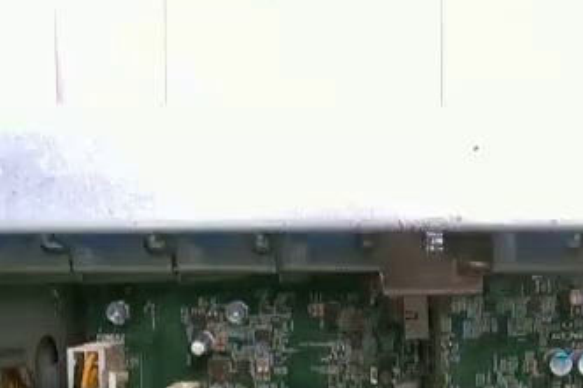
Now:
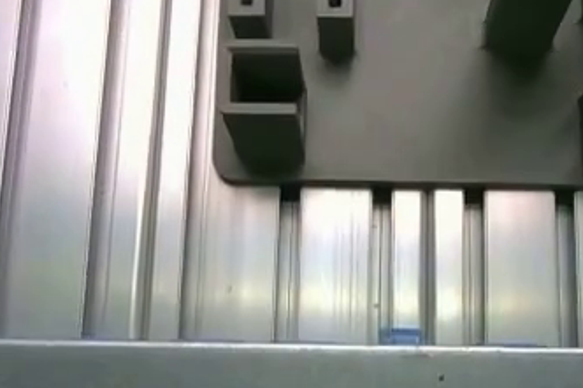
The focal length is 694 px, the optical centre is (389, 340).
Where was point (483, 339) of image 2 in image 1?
hidden
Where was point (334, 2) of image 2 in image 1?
out of view
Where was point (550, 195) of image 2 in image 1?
out of view
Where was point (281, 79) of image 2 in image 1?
out of view
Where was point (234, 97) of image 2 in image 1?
out of view
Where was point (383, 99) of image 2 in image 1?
out of view
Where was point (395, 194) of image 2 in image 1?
out of view
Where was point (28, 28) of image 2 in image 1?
out of view
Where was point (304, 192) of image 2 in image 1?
out of view
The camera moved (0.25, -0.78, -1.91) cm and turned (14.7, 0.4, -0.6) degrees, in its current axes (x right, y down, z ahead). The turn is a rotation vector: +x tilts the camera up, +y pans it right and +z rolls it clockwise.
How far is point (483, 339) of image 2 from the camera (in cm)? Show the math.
Match in image 1: hidden, so can't triangulate
Depth by eye: about 29.1 cm
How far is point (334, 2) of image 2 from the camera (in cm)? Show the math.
Match in image 1: out of view, so can't triangulate
Depth by eye: about 28.8 cm
